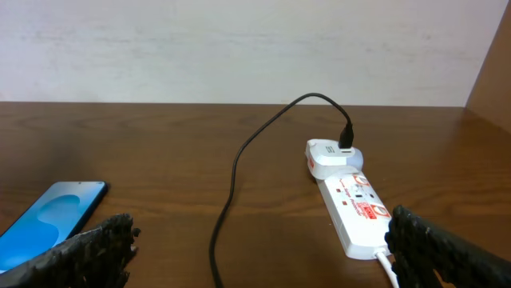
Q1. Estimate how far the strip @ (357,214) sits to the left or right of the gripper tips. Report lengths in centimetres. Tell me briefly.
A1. Taken left-right from the claw, the strip @ (357,214) is located 11.5 cm right.

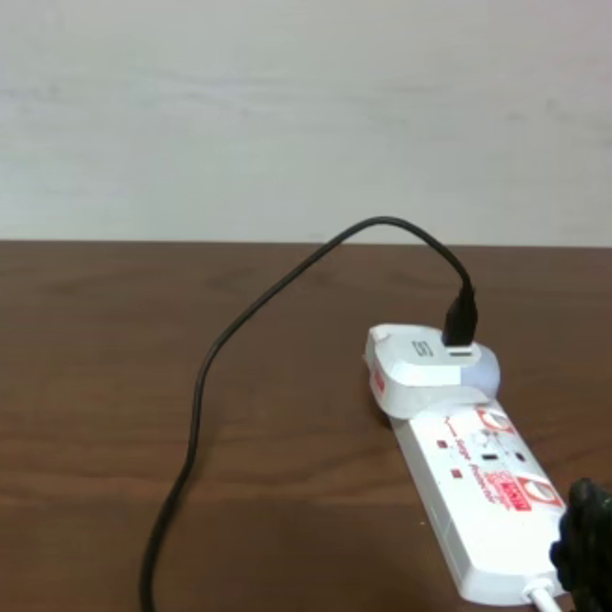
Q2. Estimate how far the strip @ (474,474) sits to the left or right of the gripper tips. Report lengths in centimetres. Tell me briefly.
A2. Taken left-right from the claw, the strip @ (474,474) is located 11.5 cm right.

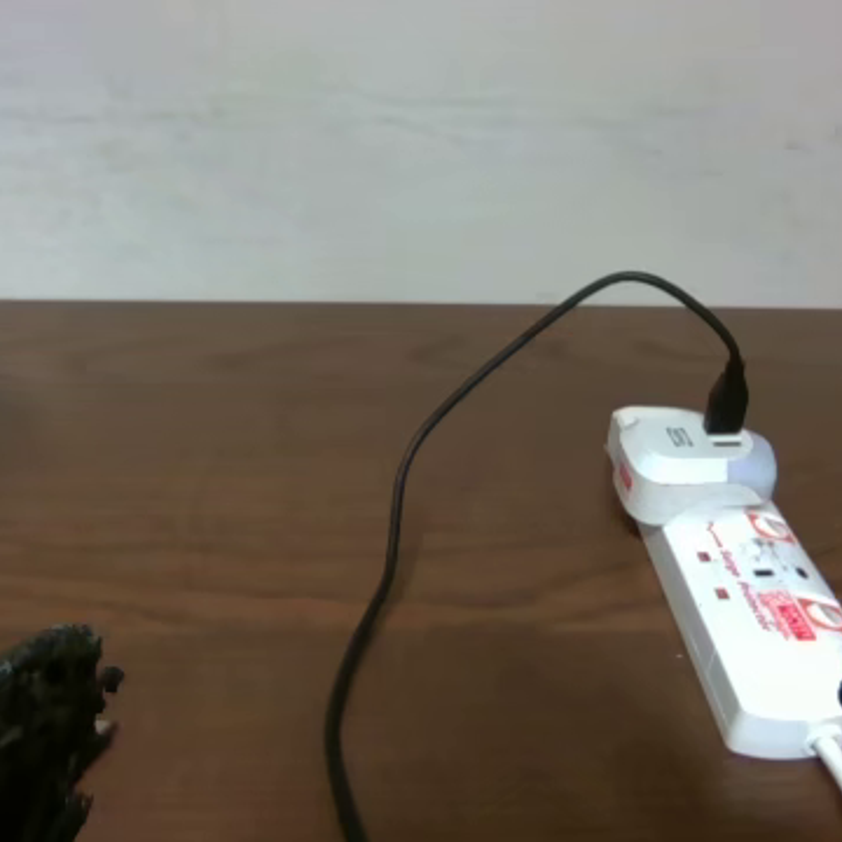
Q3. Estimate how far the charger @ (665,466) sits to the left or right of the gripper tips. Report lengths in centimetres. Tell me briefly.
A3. Taken left-right from the claw, the charger @ (665,466) is located 9.4 cm right.

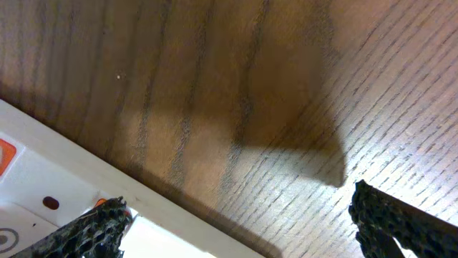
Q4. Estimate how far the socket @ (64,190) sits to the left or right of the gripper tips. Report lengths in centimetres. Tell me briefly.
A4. Taken left-right from the claw, the socket @ (64,190) is located 6.8 cm left.

